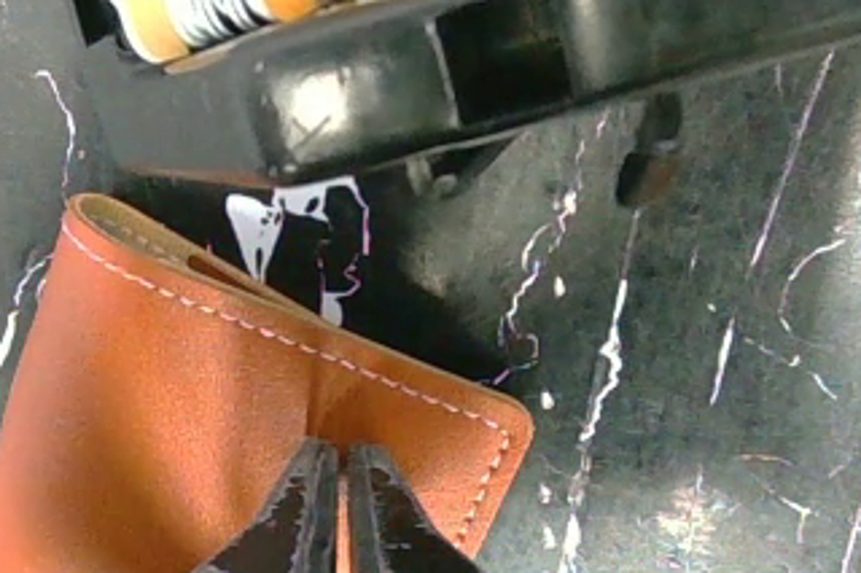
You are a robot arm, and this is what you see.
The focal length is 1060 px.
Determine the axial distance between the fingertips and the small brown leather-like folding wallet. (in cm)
1.2 cm

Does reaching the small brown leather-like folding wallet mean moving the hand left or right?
left

